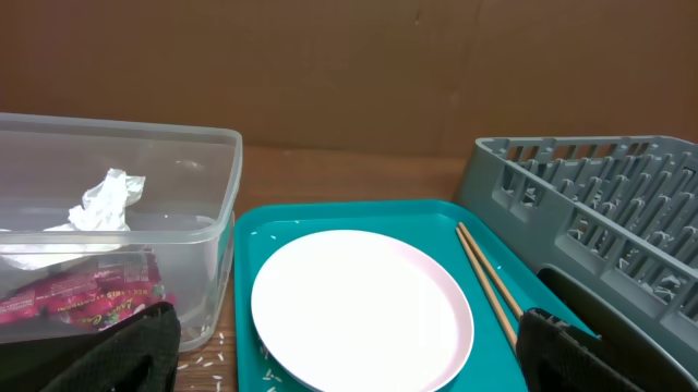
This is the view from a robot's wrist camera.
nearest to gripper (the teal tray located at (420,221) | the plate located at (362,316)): The plate
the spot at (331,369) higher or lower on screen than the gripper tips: Lower
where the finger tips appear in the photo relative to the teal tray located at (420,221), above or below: Below
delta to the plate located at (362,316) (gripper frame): Right: 11 millimeters; down: 153 millimeters; forward: 157 millimeters
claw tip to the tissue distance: 298 millimeters
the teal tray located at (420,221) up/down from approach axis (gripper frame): Down: 157 millimeters
